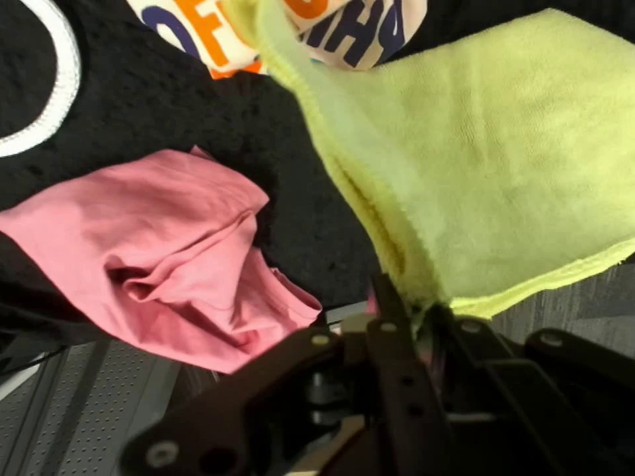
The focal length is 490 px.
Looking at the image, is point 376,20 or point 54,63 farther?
point 54,63

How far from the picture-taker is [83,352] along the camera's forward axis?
1.316 m

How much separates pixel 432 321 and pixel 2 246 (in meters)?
0.407

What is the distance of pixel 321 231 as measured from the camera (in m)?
0.403

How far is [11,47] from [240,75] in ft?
0.502

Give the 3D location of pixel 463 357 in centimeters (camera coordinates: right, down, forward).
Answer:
(3.5, 2.8, 11.5)

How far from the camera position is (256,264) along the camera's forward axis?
41.1 centimetres

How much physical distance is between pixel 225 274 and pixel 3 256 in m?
0.220

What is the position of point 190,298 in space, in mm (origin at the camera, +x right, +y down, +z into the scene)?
(-93, 44, 354)

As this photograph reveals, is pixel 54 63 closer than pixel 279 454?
No

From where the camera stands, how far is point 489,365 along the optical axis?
0.335 ft

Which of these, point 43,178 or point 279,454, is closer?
point 279,454

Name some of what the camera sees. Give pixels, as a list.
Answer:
- towel (524,158)

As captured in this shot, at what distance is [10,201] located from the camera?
39.2cm

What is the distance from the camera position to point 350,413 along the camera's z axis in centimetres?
12.4

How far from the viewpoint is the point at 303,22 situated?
0.239m

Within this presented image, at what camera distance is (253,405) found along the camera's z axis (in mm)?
96

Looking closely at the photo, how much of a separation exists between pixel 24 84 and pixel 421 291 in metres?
0.324
